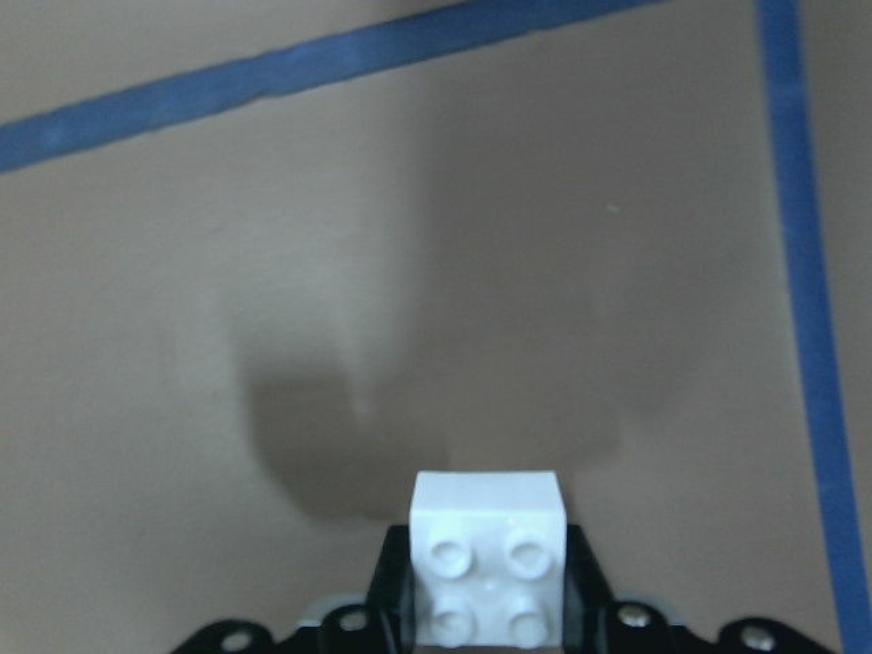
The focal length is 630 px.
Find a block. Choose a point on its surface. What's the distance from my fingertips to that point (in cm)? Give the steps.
Where the fingertips would meet: at (488, 556), depth: about 16.0 cm
Block: at (485, 530), depth: about 13.3 cm
Ahead = object depth - fingertip depth = 13.3 - 16.0 = -2.7 cm
Right of the fingertips: about -0.3 cm
Down from the fingertips: about -1.5 cm
Distance = sqrt(ahead^2 + right^2 + down^2) = sqrt((-2.7)^2 + (-0.3)^2 + (-1.5)^2) = 3.1 cm
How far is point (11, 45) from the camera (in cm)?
14.7
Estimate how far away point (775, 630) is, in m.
0.103
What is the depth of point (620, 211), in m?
0.161
